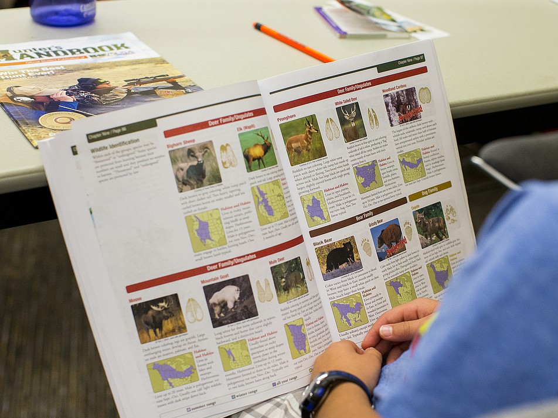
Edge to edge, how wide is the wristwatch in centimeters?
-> 1.9 centimetres.
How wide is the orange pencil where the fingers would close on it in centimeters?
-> 0.8 centimetres.
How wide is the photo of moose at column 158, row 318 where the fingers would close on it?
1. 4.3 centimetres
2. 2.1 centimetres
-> 1
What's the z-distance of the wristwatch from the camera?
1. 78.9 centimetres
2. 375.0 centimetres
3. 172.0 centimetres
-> 1
